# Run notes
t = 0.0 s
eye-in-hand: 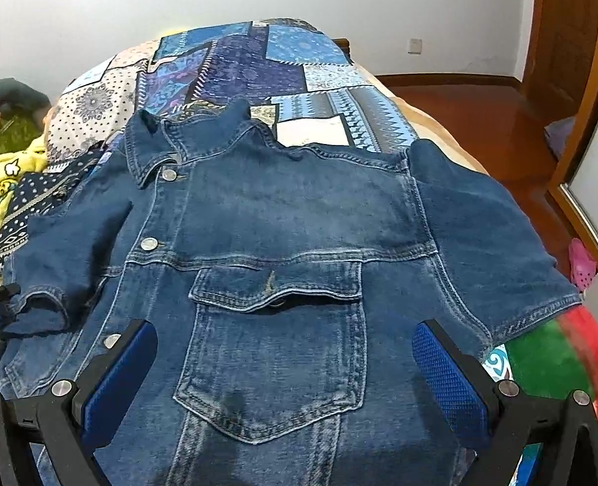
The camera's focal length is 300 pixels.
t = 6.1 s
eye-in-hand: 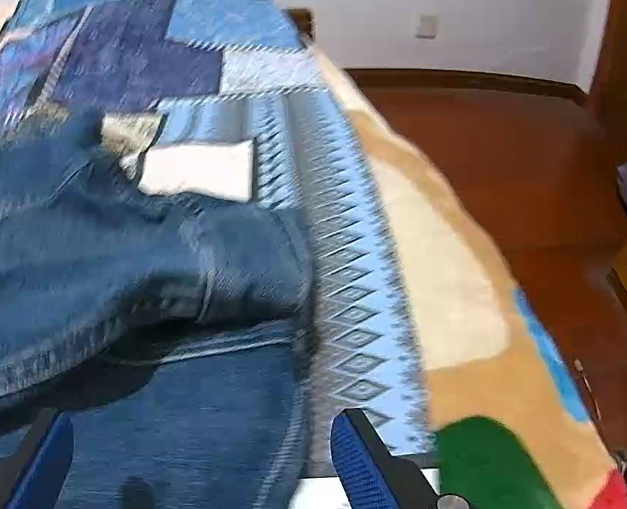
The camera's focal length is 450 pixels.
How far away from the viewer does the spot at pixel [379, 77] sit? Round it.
Roughly 162cm.
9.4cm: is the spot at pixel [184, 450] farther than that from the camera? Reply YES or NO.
YES.
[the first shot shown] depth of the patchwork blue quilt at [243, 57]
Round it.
Roughly 54cm.
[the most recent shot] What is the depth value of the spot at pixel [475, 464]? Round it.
Roughly 18cm.
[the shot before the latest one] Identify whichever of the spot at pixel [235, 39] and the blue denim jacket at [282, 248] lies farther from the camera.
The spot at pixel [235, 39].
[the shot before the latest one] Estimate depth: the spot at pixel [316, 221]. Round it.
Roughly 27cm.
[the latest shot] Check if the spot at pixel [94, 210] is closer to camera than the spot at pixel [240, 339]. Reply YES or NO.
NO.
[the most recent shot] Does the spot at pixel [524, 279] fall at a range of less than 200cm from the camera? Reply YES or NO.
YES.
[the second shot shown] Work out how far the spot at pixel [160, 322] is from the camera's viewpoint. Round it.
Roughly 19cm.
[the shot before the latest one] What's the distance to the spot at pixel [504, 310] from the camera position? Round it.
Roughly 18cm.
